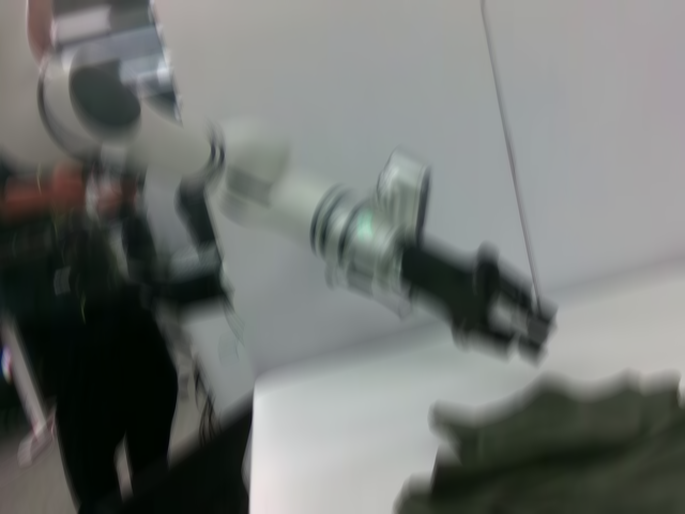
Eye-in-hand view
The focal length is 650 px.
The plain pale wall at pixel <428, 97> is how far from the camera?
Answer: Maybe 829 mm.
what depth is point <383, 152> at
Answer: 834 mm or so.
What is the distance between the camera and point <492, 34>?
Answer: Estimated at 826 mm.
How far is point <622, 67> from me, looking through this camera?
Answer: About 852 mm from the camera.
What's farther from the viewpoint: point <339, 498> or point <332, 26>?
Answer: Point <332, 26>, by depth.
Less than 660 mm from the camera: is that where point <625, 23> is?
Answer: No.
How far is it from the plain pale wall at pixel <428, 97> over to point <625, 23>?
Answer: Roughly 273 mm.
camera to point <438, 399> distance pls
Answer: Around 644 mm.
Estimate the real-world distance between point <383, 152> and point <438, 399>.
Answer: Best guess: 339 mm.
